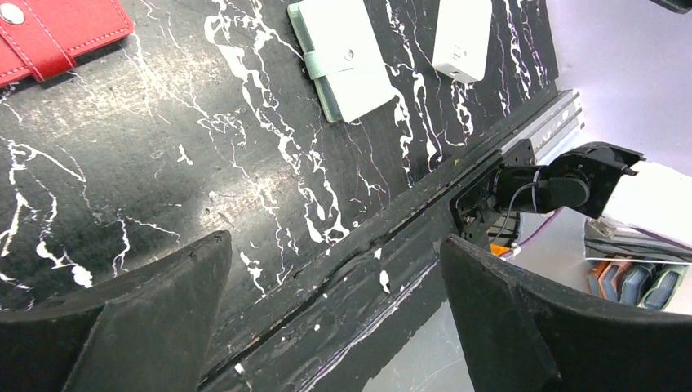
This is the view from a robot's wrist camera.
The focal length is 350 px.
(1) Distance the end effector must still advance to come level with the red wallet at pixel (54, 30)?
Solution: 114 mm.
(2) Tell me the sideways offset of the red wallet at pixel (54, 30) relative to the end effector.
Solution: 156 mm left.
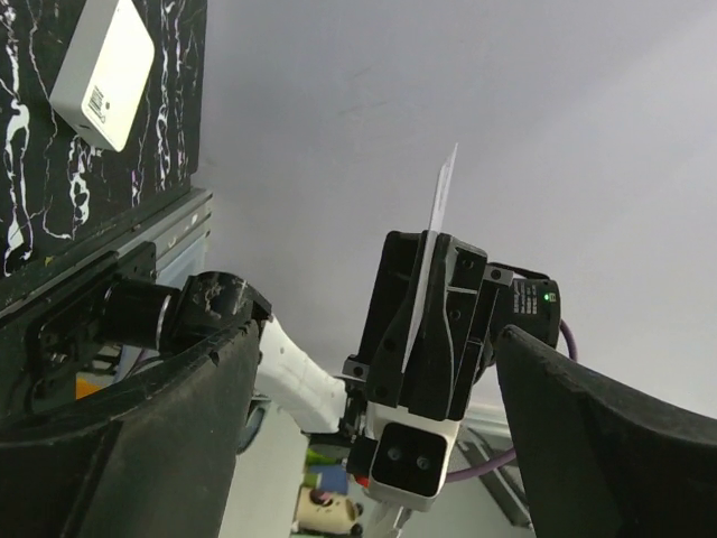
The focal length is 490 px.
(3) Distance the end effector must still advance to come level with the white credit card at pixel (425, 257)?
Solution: 83 mm.
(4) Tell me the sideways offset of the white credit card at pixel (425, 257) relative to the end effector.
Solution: 24 mm right.
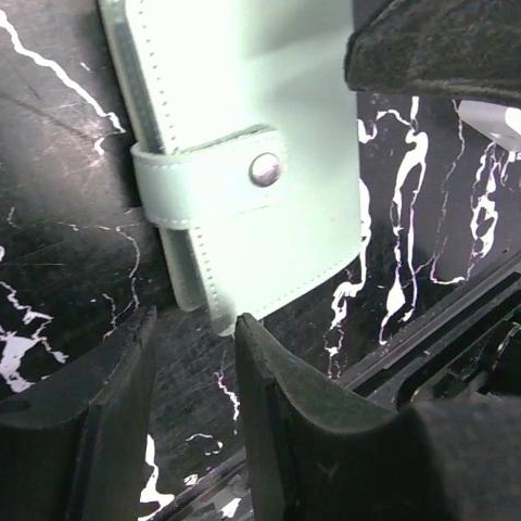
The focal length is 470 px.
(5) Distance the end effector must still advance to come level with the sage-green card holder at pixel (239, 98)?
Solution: 32 mm.
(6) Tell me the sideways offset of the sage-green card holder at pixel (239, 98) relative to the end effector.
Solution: 13 mm right.
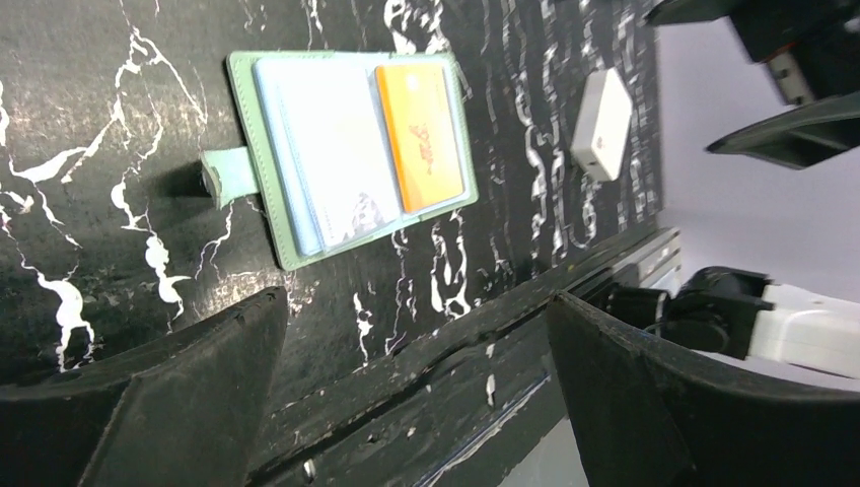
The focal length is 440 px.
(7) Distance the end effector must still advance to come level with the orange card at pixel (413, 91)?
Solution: 162 mm.
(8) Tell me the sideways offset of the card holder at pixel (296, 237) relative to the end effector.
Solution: 60 mm left.
